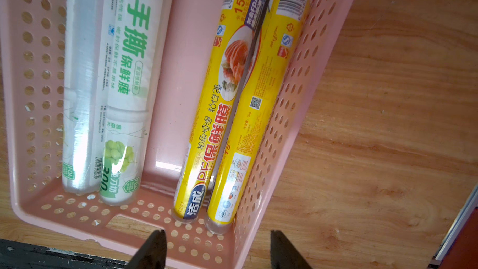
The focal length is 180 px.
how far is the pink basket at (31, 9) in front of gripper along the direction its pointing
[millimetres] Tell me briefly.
About 121 mm along the axis.
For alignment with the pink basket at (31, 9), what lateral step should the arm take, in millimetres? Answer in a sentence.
I'd say 168 mm to the left.
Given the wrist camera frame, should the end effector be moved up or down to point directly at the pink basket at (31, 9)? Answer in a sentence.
That's a move up.
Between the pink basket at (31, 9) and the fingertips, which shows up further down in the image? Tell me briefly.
In the image, the fingertips appear further down.
